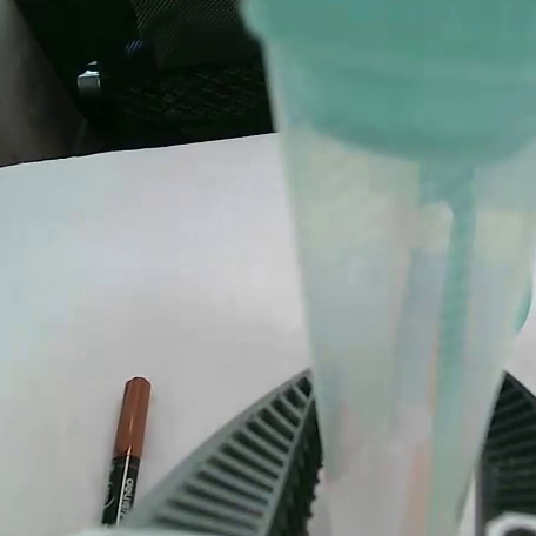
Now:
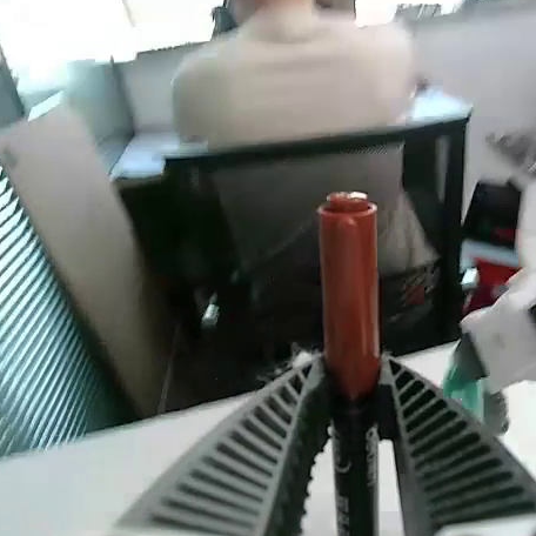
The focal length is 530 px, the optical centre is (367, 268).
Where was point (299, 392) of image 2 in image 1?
on the gripper
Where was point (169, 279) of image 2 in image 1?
[68, 65]
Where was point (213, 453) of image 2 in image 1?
on the gripper
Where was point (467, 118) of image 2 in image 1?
out of view
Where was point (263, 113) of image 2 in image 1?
out of view
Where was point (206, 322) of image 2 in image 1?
[85, 94]
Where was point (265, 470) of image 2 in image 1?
on the gripper
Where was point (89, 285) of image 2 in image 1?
out of view
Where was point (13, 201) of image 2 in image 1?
out of view
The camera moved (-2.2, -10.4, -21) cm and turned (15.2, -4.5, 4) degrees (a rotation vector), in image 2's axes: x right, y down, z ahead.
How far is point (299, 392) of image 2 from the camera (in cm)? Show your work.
In image 1: it moves with the camera, so can't triangulate
Depth ≈ 11.9 cm
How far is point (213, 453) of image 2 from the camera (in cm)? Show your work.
In image 1: it moves with the camera, so can't triangulate
Depth ≈ 9.5 cm
